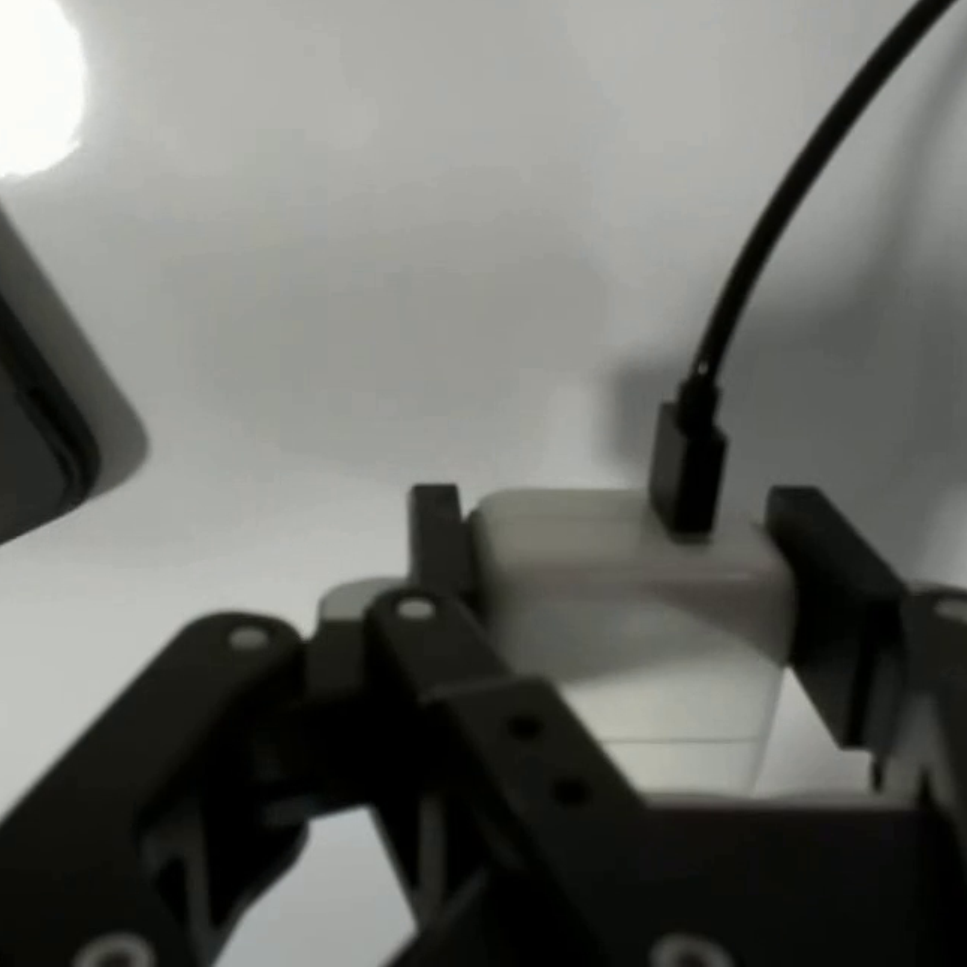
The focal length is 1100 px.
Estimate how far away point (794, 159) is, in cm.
18.3
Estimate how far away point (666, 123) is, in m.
0.184
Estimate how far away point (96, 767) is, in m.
0.097
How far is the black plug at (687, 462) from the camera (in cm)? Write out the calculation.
Physical size ~ 2.3 cm
Endpoints: (677, 538), (699, 378)
Apparent size = sqrt((699 - 677)**2 + (538 - 378)**2) = 162 px
Distance from the camera = focal length * physical size / apparent size = 1100 * 2.3 / 162 = 15.6 cm
